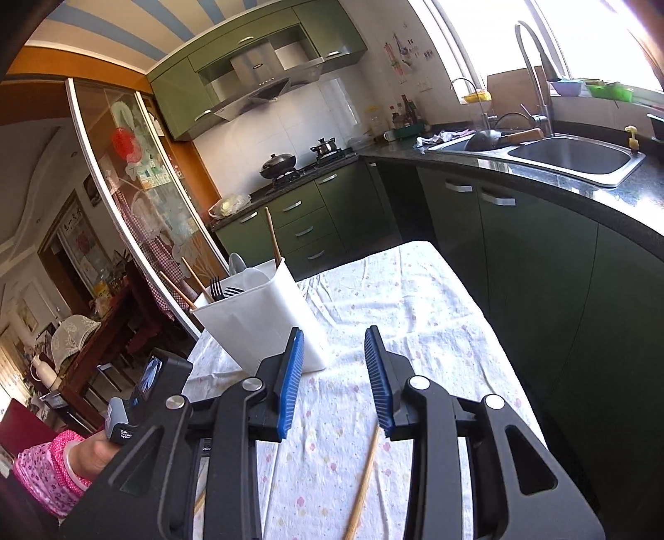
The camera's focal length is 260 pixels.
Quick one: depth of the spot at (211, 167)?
210cm.
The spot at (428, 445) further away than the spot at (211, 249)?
Nope.
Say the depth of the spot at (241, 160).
212cm.
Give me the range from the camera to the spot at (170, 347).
168cm.
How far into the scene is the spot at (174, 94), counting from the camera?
142cm.
